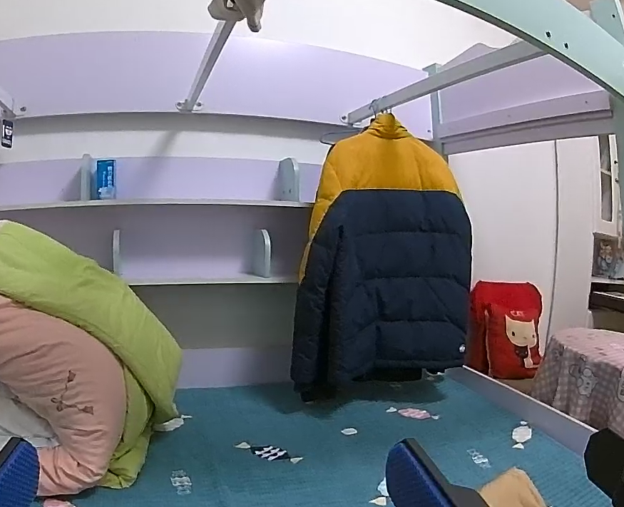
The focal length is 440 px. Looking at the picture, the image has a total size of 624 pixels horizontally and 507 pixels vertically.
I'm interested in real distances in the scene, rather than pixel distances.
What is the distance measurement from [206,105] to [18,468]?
143.2cm

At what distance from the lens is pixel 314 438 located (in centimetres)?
110.8

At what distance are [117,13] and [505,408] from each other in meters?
1.84

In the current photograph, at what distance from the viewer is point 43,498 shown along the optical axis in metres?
0.67

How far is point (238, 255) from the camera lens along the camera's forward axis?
140.6cm

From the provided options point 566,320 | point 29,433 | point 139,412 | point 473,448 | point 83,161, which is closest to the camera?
point 29,433

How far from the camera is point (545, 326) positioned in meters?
2.10

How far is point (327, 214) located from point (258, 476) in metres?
0.69

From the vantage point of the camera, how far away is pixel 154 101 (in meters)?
1.30

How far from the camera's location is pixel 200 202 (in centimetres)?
127.3

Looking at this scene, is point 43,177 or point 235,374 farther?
point 235,374

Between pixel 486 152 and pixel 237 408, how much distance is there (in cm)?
154.5

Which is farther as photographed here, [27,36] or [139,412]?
[27,36]

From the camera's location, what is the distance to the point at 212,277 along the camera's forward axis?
1377mm

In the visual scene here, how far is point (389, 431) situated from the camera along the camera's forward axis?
116.5cm

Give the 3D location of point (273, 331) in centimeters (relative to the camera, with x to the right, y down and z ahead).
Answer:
(-13.2, 27.2, 151.1)

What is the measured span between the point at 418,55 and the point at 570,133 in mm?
825

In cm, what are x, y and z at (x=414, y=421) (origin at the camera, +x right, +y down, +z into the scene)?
(32.8, 48.7, 123.7)

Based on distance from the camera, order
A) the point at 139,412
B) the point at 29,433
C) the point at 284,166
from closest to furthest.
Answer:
the point at 29,433 < the point at 139,412 < the point at 284,166

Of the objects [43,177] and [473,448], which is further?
[43,177]

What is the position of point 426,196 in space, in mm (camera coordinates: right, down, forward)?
(356, -180, 1316)

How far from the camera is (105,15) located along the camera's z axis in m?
1.23

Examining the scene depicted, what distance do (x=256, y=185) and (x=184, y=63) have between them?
0.48m
